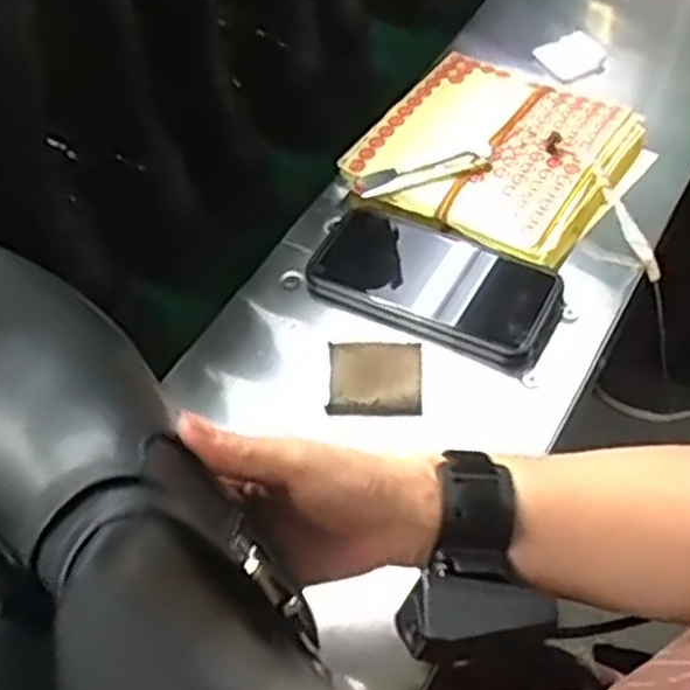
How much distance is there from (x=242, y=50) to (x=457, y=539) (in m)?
0.426

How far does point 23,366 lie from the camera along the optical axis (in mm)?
325

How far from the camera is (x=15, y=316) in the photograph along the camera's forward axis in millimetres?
330

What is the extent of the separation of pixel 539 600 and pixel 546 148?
1.162ft

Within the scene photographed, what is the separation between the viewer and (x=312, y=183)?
2.394ft

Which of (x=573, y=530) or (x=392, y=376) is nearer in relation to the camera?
(x=573, y=530)

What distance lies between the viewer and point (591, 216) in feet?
1.997

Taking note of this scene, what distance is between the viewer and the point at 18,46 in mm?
455

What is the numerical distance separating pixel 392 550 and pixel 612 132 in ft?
1.326

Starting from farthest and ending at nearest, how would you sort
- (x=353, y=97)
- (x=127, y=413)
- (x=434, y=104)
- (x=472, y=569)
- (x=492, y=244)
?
(x=353, y=97) > (x=434, y=104) > (x=492, y=244) > (x=472, y=569) > (x=127, y=413)

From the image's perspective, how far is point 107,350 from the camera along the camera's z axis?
0.349 m

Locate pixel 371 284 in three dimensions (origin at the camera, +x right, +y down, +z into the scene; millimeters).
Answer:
(31, -68, 972)

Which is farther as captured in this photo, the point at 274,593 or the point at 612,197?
the point at 612,197

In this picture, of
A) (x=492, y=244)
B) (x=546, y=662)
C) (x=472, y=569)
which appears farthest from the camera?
(x=492, y=244)

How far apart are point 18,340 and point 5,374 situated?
0.014 metres

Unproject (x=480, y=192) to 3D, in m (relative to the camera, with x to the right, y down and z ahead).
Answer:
(0.096, -0.108, 0.605)

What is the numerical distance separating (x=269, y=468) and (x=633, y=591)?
187 millimetres

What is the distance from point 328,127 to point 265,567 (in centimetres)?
50.6

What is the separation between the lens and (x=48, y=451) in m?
0.309

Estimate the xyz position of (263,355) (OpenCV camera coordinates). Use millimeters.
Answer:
(-81, 11, 870)

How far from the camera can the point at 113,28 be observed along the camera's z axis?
1.588 ft

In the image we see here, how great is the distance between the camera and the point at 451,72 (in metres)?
0.694

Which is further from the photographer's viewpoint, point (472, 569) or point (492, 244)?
point (492, 244)
